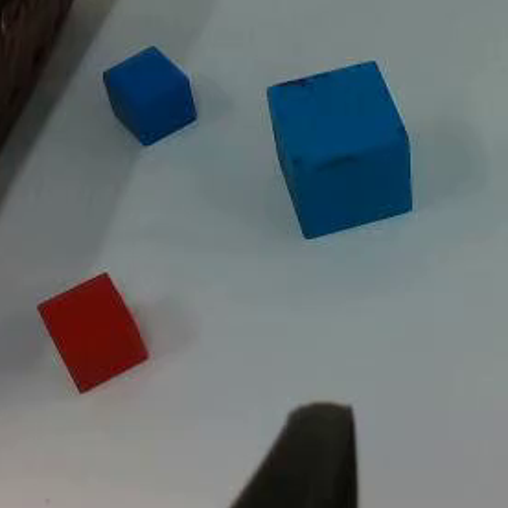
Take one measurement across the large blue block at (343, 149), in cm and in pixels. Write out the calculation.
True span: about 6.8 cm
Edge pixels: (323, 72), (363, 223)
Span in pixels = sqrt((363 - 323)^2 + (223 - 72)^2) = 156 px
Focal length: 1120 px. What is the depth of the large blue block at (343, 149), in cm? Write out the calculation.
Distance from the camera = focal length * true span / span in pixels = 1120 * 6.8 / 156 = 48.8 cm
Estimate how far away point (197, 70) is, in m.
0.56
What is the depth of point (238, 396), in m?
0.44
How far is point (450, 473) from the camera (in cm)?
41.5
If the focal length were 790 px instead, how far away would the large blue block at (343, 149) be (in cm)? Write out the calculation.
Distance from the camera = focal length * true span / span in pixels = 790 * 6.8 / 156 = 34.4 cm
